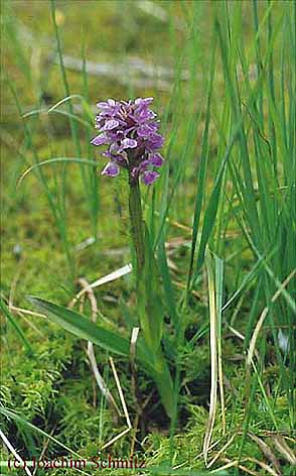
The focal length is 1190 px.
- Measure the straight-line distance from the spot at pixel [142, 289] to the orchid plant @ [140, 167].
- Close to 8.6 cm.
- depth from camera for the spot at pixel [45, 401]
- Depth: 79.4 cm.
- Find the real distance, not the image one, between the spot at pixel [44, 390] and the spot at pixel [4, 378].
- 3.1 cm or so.
